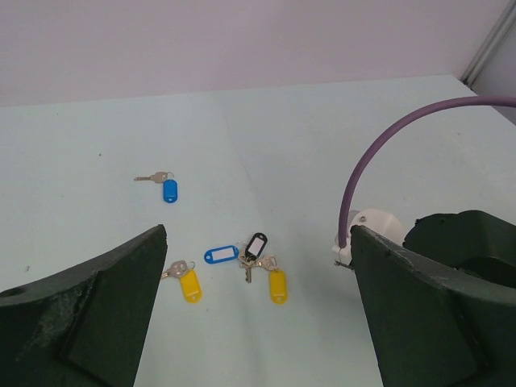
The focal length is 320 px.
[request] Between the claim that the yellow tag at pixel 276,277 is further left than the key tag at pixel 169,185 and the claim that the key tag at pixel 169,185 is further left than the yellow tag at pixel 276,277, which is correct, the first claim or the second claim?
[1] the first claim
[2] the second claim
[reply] [2]
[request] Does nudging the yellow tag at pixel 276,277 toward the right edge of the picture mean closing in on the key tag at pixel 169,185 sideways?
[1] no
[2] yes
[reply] [1]
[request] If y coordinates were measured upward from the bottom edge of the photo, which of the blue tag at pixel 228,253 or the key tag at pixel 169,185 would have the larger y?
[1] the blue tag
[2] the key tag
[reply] [2]
